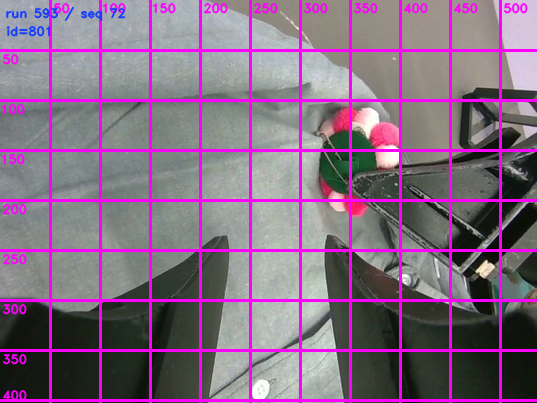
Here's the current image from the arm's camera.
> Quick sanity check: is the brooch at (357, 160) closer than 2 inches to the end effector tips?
No.
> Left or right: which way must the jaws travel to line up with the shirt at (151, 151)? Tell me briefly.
Left.
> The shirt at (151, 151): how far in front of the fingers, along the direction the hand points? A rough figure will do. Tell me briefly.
2 inches from the fingertips.
